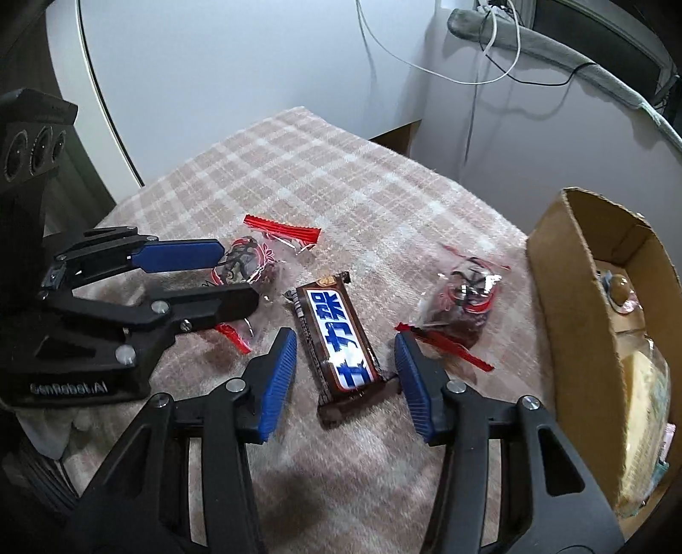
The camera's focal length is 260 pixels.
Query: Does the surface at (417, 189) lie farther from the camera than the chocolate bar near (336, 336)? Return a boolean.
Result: True
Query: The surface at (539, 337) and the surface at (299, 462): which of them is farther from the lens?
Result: surface at (539, 337)
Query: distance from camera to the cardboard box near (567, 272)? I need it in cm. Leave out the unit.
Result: 10.9
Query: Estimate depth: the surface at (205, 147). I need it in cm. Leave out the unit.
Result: 27.4
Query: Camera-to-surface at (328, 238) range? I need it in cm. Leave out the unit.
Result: 17.6
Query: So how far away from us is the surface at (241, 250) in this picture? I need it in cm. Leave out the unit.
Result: 13.8
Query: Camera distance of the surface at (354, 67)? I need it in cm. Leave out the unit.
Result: 34.3
